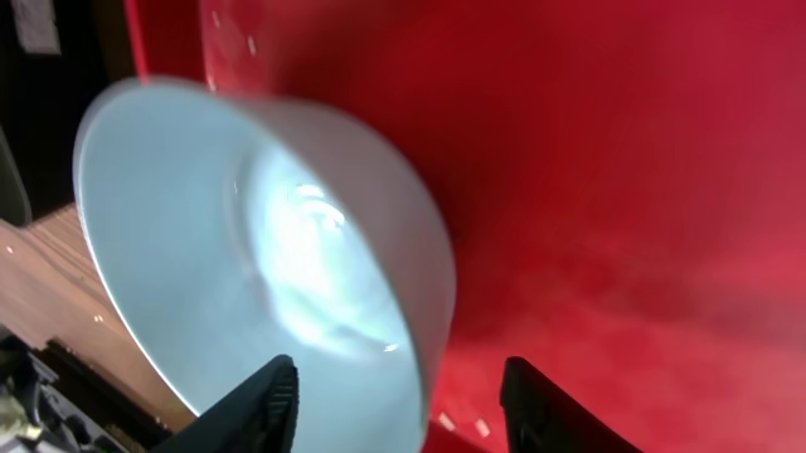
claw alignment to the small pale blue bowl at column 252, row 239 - Left: 2 inches; up: 0 inches
